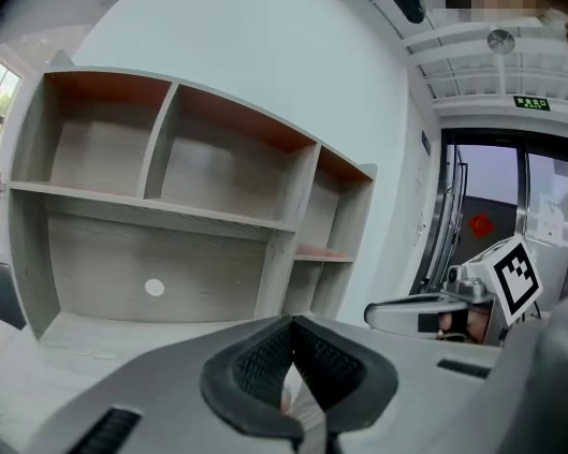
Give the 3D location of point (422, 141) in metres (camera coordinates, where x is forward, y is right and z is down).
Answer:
(1.089, 1.227, -0.804)

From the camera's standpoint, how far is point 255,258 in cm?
47.5

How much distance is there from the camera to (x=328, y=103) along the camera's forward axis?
19.64 inches

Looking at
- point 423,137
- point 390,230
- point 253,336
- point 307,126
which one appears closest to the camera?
point 253,336

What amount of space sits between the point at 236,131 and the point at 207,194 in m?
0.175

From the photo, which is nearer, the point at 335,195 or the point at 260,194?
the point at 260,194

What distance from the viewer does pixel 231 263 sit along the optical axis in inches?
17.42

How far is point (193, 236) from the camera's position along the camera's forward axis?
0.382 meters

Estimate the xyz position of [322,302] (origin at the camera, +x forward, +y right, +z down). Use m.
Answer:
(0.585, 0.151, 0.296)

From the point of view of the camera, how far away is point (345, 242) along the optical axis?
0.550m

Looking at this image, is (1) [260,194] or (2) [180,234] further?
(1) [260,194]

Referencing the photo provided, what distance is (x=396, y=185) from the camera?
2.746 feet

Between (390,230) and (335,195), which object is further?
(390,230)

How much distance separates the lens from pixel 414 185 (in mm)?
1084

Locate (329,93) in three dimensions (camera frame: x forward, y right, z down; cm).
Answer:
(49.3, 15.7, -49.3)

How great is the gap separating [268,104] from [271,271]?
0.475 meters

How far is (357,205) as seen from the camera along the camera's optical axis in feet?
1.738

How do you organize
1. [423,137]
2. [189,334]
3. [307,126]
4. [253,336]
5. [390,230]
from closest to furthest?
[253,336], [189,334], [307,126], [390,230], [423,137]

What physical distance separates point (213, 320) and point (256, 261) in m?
0.235

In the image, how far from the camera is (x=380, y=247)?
2.810 ft

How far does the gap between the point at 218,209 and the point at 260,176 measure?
14.5 cm

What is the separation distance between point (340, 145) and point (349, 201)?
218mm

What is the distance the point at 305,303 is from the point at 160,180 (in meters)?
0.631
